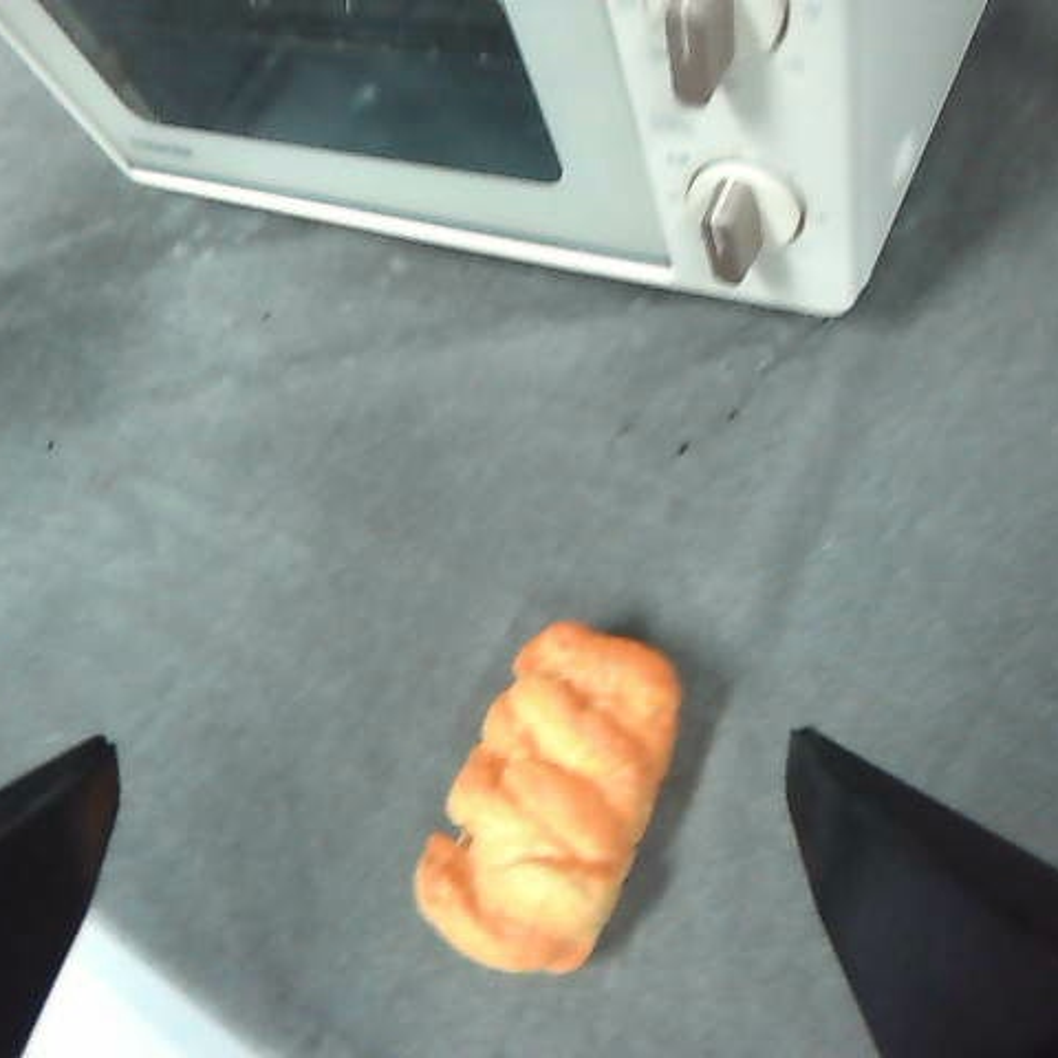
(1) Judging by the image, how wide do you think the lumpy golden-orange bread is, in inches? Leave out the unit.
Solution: 2.2
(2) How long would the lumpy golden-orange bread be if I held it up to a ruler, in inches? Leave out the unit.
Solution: 4.1
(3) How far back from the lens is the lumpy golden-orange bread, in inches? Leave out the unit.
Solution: 11.7
